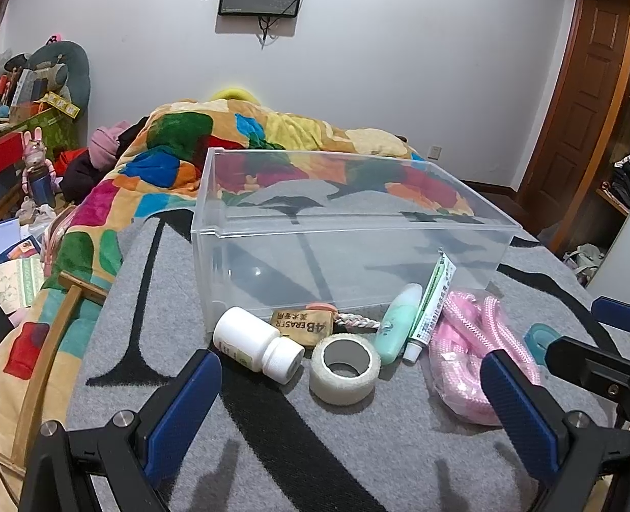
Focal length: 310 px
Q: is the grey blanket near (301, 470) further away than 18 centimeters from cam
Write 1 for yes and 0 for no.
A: 0
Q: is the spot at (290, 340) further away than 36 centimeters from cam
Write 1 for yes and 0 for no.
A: 0
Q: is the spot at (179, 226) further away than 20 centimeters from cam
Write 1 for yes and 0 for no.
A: 1
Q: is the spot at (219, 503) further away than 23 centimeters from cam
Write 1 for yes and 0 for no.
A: 0
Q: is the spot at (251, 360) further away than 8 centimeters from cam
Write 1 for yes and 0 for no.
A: 1
